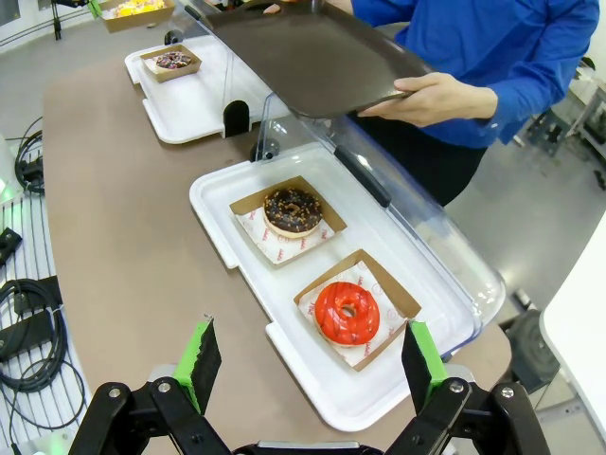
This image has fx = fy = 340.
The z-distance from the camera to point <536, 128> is 109 in.
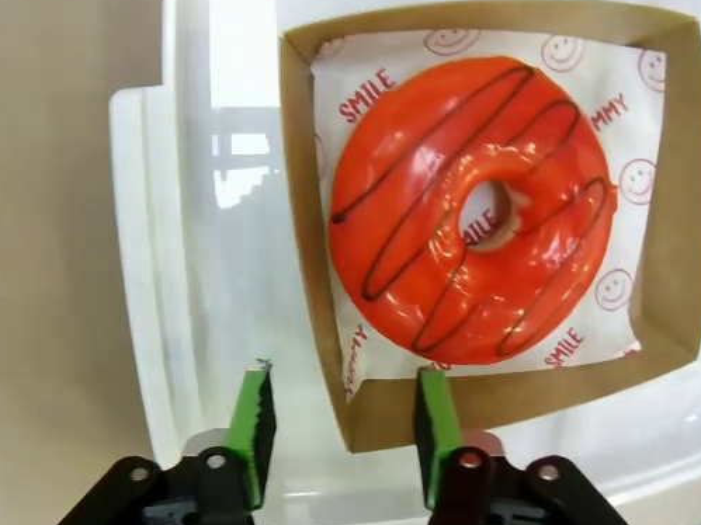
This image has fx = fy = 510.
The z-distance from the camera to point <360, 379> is 7 in.
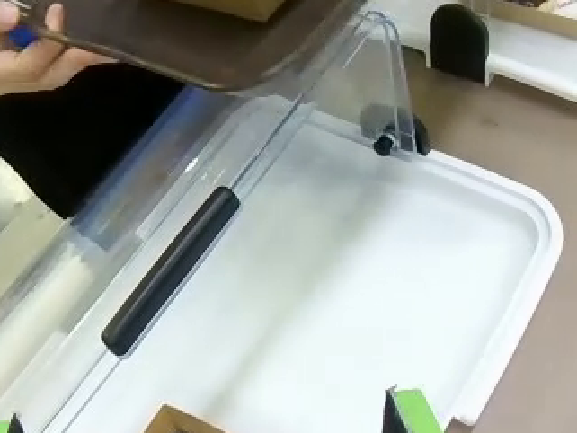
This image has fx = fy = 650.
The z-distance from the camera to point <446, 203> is 20 in.
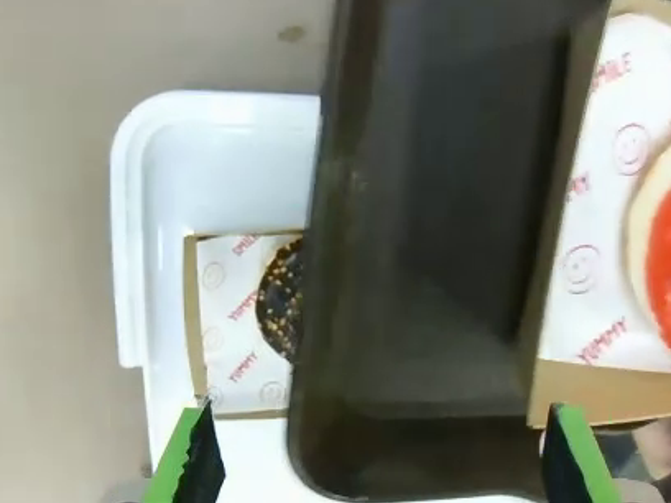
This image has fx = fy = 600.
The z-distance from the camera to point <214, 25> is 14 in.
